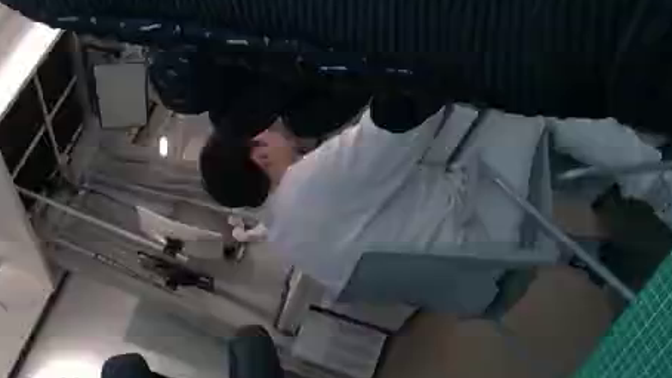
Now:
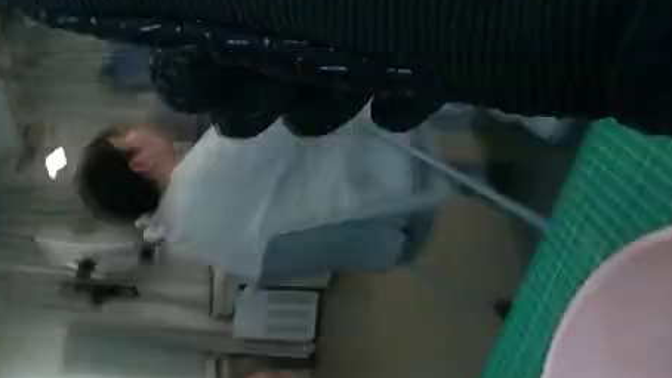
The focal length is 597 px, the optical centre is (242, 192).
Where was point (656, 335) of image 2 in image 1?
out of view
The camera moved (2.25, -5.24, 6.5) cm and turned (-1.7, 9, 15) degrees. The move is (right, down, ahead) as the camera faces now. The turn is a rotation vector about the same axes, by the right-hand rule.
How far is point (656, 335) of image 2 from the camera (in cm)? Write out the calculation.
Match in image 1: out of view, so can't triangulate
Depth ≈ 24.0 cm
